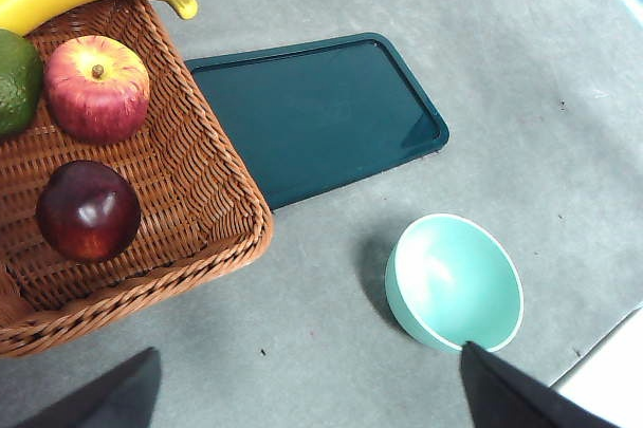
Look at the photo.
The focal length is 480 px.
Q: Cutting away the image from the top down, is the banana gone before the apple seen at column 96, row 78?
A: yes
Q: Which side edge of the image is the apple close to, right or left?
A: left
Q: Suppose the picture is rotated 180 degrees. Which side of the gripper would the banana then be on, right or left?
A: right
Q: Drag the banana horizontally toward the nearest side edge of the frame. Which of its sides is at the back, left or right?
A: right
